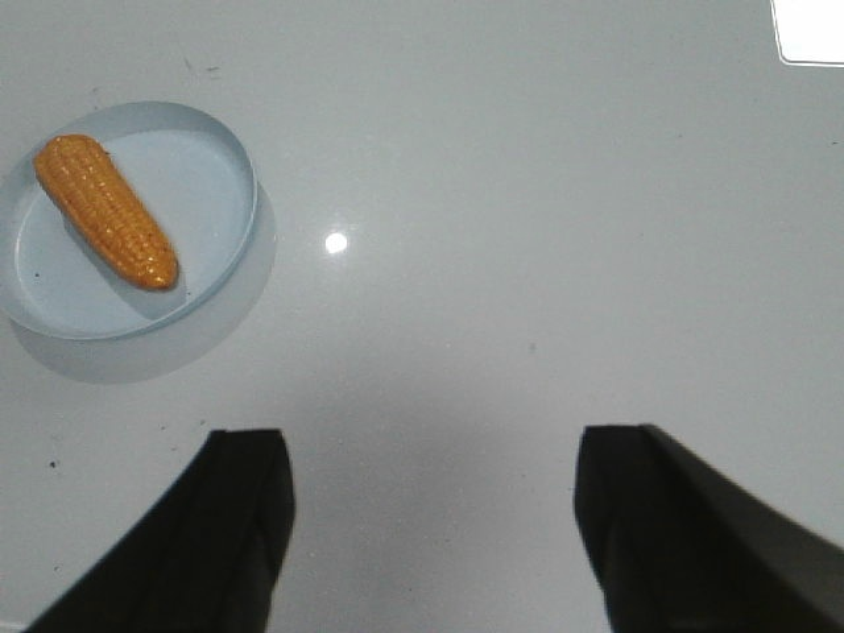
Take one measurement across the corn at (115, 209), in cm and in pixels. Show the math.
Real span: about 4.1 cm
Opposite edges: (83, 235), (134, 194)
Apparent span = sqrt((134 - 83)^2 + (235 - 194)^2) = 65 px
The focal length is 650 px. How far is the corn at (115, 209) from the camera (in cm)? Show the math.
Depth = focal length * real span / apparent span = 650 * 4.1 / 65 = 41.0 cm
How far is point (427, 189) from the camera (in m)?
0.445
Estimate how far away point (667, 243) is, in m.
0.414
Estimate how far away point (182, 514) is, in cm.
8.9
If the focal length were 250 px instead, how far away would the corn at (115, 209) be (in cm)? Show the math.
Depth = focal length * real span / apparent span = 250 * 4.1 / 65 = 15.8 cm
